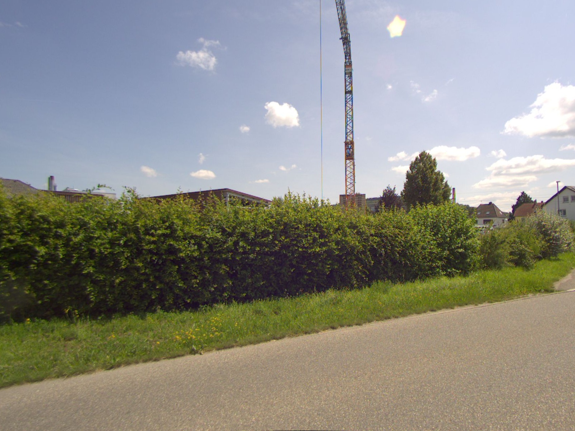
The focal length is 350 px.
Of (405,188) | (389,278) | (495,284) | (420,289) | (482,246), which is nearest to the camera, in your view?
(420,289)

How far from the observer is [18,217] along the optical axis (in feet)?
20.1

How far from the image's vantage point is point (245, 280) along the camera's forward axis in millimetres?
8158

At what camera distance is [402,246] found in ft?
34.4

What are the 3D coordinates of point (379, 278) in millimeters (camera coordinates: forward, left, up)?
(10063, -2656, -1755)

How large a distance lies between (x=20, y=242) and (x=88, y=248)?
0.98m

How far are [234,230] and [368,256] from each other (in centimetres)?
418

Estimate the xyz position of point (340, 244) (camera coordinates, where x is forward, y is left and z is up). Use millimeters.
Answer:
(9401, -1432, -753)

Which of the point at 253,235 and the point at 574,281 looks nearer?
the point at 253,235

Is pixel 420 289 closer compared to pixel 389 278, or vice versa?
pixel 420 289

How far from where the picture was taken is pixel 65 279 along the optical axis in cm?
645

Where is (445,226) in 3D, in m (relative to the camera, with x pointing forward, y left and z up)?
(11.88, -5.41, -0.36)

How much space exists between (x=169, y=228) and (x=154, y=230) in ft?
2.31

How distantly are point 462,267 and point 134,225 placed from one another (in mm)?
11359

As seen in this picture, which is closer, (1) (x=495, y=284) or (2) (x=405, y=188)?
(1) (x=495, y=284)

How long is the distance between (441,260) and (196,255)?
27.3 feet

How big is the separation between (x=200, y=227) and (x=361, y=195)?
4854 cm

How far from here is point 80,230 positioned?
22.1 ft

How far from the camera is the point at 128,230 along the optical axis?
7.00 m

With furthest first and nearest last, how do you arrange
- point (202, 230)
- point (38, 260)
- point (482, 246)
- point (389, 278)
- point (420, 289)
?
point (482, 246) > point (389, 278) > point (420, 289) > point (202, 230) > point (38, 260)

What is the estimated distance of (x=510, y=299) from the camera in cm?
784

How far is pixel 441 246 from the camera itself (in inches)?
473

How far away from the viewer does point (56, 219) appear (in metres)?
6.43
